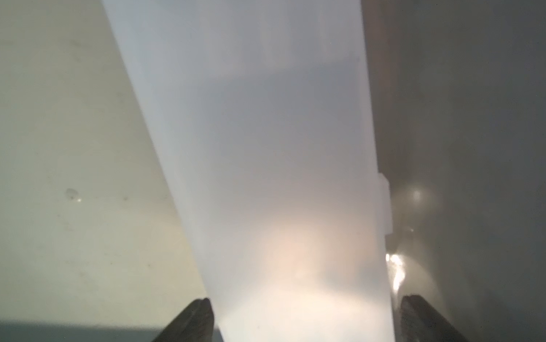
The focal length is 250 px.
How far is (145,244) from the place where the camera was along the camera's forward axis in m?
0.12

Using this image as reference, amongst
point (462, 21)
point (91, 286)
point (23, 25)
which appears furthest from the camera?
point (91, 286)

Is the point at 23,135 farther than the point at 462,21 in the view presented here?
Yes

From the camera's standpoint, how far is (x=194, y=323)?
8.6 cm

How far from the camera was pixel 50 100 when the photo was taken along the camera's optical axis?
11.0 centimetres

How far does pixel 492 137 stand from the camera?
8.4cm

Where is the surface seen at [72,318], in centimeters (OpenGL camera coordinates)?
(-10.9, -7.6, -14.7)

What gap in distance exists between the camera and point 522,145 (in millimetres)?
83

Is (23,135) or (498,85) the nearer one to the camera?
(498,85)

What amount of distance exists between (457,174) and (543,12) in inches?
2.17

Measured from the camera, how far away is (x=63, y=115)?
0.11 metres

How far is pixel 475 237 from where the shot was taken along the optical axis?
0.10 m

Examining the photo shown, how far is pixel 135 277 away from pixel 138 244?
0.064 feet

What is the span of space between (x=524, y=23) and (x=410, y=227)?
7.7cm

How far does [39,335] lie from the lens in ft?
0.51

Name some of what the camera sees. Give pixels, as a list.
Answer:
- frosted pencil case (274, 158)

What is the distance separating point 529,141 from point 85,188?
185 mm

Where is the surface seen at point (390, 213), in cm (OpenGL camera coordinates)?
(5.1, -1.7, -9.9)
